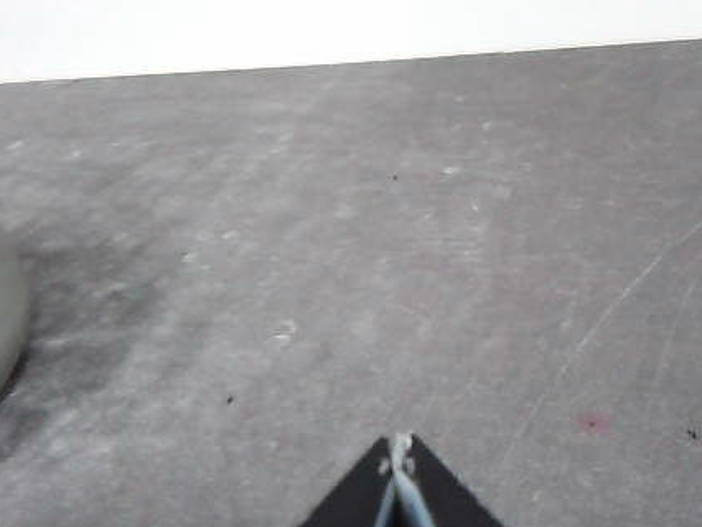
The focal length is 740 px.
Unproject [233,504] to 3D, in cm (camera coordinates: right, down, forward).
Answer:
(-4.5, 9.2, 28.0)

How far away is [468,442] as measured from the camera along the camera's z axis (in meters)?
0.288

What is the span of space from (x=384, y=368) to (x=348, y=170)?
0.236m

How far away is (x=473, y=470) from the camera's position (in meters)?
0.275

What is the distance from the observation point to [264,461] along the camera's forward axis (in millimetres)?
297

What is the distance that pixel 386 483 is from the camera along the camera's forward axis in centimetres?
10.6

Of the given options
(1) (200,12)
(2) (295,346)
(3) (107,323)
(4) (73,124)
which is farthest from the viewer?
(1) (200,12)

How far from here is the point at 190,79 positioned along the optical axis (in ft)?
2.637

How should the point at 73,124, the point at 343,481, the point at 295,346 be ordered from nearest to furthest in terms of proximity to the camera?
the point at 343,481, the point at 295,346, the point at 73,124

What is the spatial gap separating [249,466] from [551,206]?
0.820 ft

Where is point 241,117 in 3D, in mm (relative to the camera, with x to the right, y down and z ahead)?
(-96, -128, 676)

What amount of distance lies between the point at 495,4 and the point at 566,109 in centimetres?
19.4

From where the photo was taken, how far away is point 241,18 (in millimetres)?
794

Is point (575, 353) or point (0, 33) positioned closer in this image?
point (575, 353)

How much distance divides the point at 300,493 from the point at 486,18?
0.577 metres

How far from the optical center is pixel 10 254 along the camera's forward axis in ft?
1.244

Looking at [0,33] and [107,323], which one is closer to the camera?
[107,323]

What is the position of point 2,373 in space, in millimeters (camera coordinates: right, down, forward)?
(-155, 49, 341)

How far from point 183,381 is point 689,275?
0.252 m

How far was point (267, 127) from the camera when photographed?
0.644 m

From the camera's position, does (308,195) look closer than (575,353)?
No

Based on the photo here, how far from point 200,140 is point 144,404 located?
0.341 meters

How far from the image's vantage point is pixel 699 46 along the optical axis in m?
0.663
